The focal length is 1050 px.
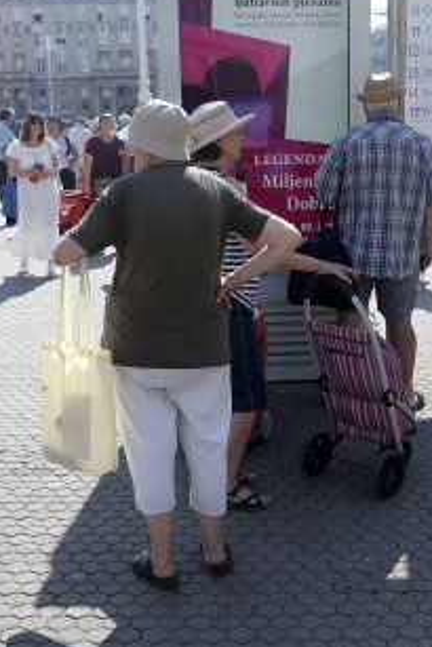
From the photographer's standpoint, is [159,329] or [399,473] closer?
[159,329]

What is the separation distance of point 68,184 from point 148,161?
11337 millimetres

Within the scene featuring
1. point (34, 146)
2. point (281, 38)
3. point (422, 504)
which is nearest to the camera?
point (422, 504)

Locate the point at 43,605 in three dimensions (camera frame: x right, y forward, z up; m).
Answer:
(-0.65, 3.92, -1.06)

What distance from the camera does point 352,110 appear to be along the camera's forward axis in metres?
6.65

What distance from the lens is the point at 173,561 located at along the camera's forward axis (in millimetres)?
4204

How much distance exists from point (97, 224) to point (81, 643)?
1450mm

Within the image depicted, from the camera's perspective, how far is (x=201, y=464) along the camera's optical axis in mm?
3960

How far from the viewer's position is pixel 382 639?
3.57m

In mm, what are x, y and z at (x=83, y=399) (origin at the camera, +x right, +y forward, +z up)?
(-494, 3921, -284)

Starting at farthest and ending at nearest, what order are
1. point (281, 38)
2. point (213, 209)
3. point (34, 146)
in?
1. point (34, 146)
2. point (281, 38)
3. point (213, 209)

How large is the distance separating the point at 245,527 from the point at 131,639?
1118 mm

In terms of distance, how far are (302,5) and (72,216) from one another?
529cm

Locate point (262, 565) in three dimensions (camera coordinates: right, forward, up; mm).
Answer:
(189, 4228, -988)

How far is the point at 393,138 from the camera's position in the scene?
5420mm

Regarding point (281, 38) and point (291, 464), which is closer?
point (291, 464)

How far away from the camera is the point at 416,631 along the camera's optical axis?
362 centimetres

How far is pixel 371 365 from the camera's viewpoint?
16.0 feet

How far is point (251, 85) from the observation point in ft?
21.3

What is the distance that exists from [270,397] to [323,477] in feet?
5.27

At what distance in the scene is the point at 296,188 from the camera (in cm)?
671

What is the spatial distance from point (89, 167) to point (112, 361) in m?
8.67
